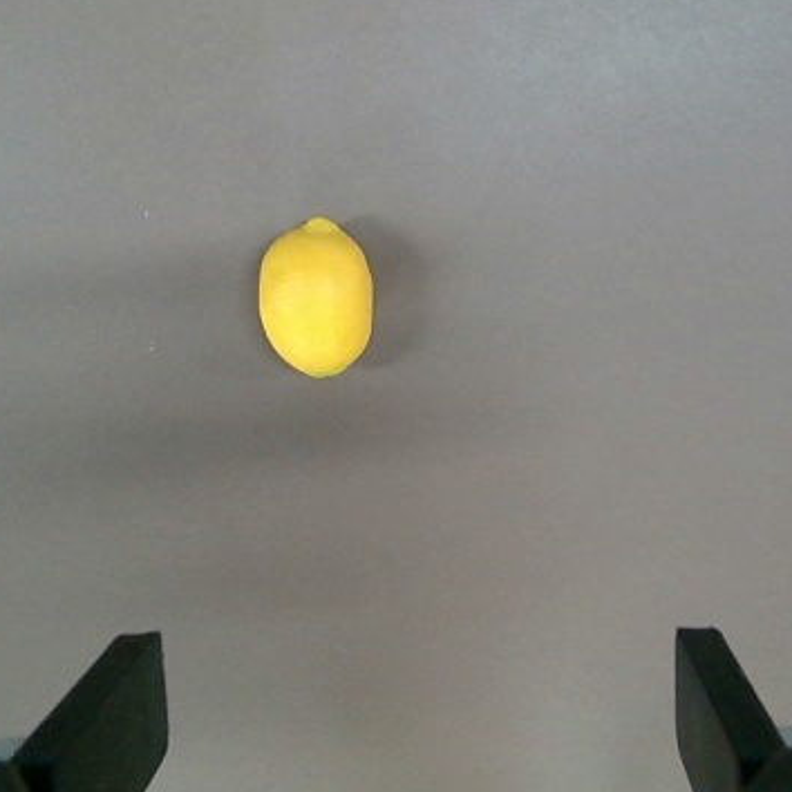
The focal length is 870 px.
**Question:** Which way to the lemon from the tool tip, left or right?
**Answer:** Looks like left.

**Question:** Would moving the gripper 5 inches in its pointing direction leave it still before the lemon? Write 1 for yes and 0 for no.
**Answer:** 1

